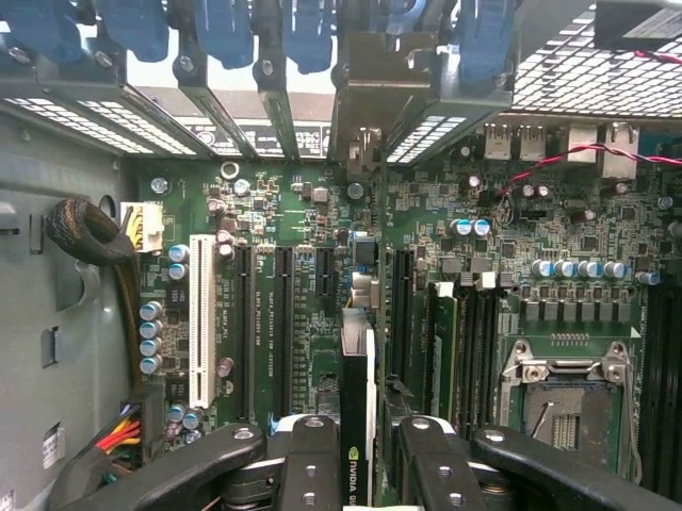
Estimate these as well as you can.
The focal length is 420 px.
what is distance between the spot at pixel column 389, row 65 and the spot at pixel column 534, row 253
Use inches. Measured point to point, the spot at pixel column 389, row 65 and the spot at pixel column 534, row 253 are 6.2 in apart.
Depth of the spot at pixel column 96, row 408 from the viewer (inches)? From where the picture was taken, the spot at pixel column 96, row 408 is about 7.4 in away.
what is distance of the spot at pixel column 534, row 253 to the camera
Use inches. The distance between the lens and the spot at pixel column 534, row 253 is 8.9 in.
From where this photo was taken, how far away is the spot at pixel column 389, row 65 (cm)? Relative to the camera, the spot at pixel column 389, row 65 sits at a depth of 10.7 cm.
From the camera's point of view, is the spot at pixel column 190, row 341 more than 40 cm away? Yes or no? no
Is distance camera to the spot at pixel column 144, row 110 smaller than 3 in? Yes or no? no
